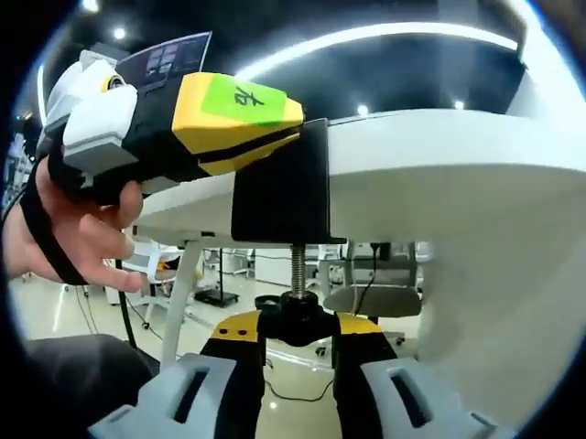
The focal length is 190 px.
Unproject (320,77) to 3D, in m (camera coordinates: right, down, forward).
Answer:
(0.257, -2.020, 2.167)

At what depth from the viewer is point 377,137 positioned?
0.070 m

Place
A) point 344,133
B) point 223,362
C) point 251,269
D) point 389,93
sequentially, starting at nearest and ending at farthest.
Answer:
point 223,362
point 344,133
point 389,93
point 251,269

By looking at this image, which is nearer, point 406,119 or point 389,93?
point 406,119

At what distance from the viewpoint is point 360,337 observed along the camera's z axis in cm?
7.2

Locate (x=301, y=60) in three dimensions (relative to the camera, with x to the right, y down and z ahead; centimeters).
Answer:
(-0.1, -207.8, 187.5)

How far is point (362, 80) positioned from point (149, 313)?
140.66 inches

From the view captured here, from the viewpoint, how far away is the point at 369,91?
90.55 inches

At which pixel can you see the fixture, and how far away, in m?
(279, 183), 0.081 m

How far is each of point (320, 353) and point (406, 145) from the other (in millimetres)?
1256

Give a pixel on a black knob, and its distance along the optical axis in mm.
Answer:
(295, 315), 91 mm

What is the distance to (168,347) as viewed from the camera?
0.439 metres

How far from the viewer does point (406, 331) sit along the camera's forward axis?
0.999m

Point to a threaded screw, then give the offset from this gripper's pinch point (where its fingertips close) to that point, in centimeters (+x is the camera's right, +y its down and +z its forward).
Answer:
(298, 265), offset (-1.3, -3.1, -2.7)

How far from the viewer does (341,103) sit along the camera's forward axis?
105.35 inches

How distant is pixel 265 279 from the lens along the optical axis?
3005mm

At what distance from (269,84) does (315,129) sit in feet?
9.909

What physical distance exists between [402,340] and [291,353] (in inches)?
27.07

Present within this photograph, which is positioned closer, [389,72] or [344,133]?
[344,133]

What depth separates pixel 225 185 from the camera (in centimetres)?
11.1
